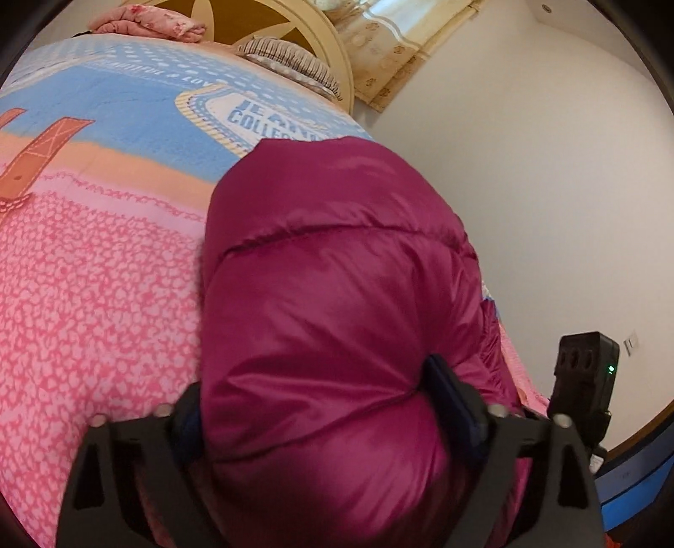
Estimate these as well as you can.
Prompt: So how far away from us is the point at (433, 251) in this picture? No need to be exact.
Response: Close to 10 cm.

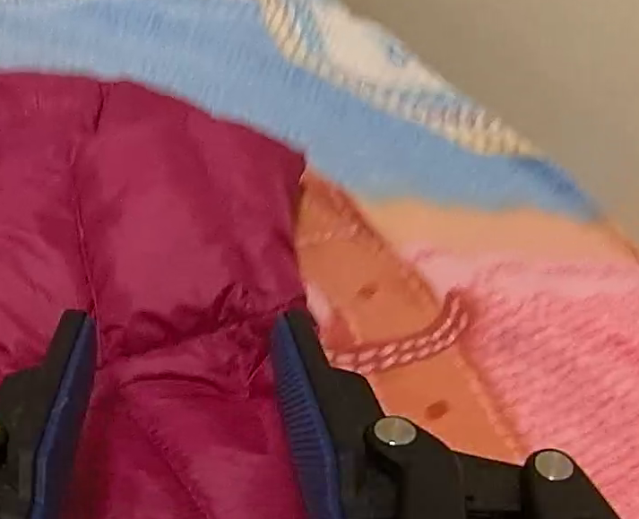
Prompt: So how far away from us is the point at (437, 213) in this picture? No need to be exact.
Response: Close to 27 cm.

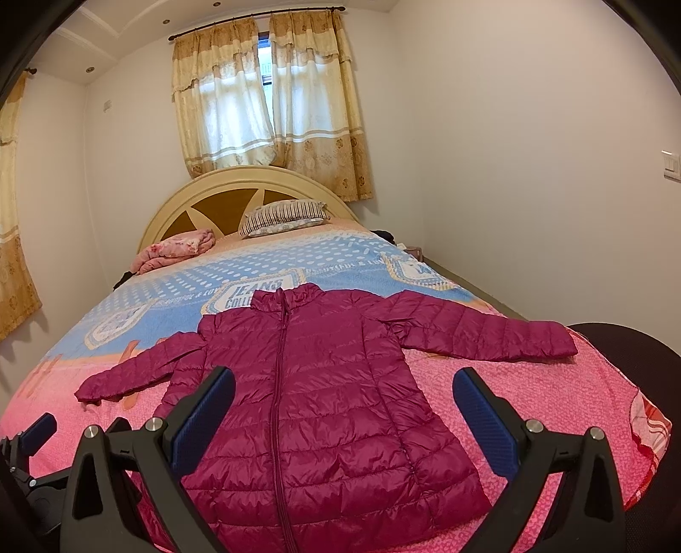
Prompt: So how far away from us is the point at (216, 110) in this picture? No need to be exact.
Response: Close to 152 cm.

